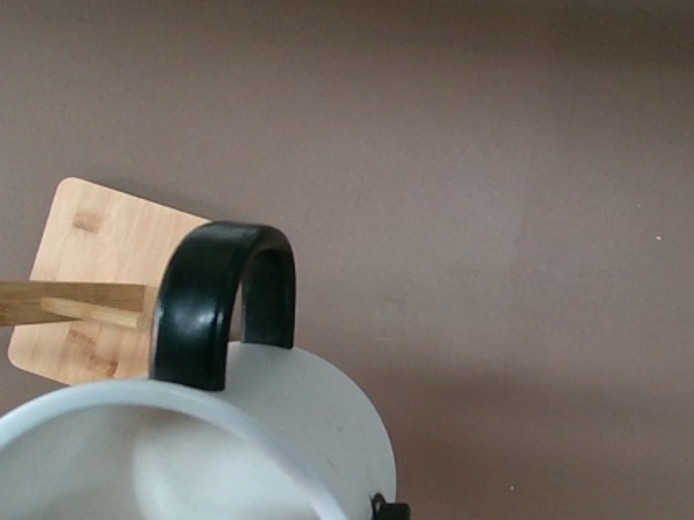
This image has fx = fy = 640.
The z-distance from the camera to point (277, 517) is 20.1 cm.
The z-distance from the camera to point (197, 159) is 53.2 cm.
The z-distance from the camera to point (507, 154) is 49.5 cm.
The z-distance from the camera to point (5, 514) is 15.0 cm.
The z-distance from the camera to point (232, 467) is 19.9 cm.
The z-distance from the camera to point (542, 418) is 47.8 cm.
